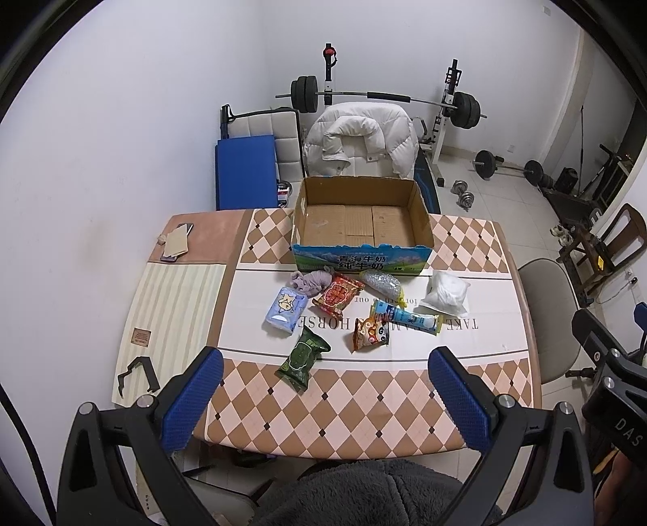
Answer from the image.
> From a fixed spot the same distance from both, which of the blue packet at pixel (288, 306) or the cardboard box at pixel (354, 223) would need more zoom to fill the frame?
the blue packet
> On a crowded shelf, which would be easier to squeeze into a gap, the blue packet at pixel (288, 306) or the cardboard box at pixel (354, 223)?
the blue packet
